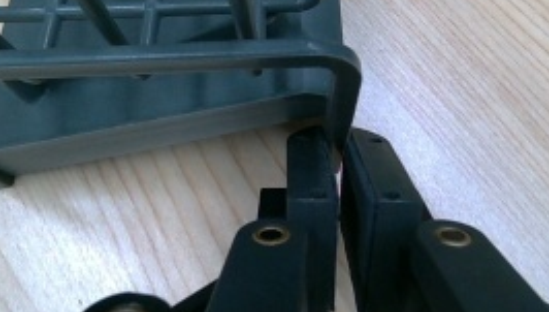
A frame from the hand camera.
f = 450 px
[request] How far apart, point to point, are the surface at (x=316, y=236) and the surface at (x=463, y=251)? Roughly is fine.
[reply] 23mm
[request] Give the depth of the surface at (x=463, y=251) relative to the camera. Roughly is fine.
[reply] 66mm
[request] What's the distance from my viewpoint to the surface at (x=248, y=143)? Roughly is fine.
[reply] 126mm
[request] the depth at the surface at (x=316, y=236)? Roughly is fine.
[reply] 76mm
[request] Is the surface at (x=95, y=244) nearer to the camera than the surface at (x=285, y=267), or the other way round?
[reply] The surface at (x=285, y=267)
[request] Find the real distance, not the image one, between the surface at (x=285, y=267) and the surface at (x=95, y=244). Roughly is fine.
[reply] 73mm
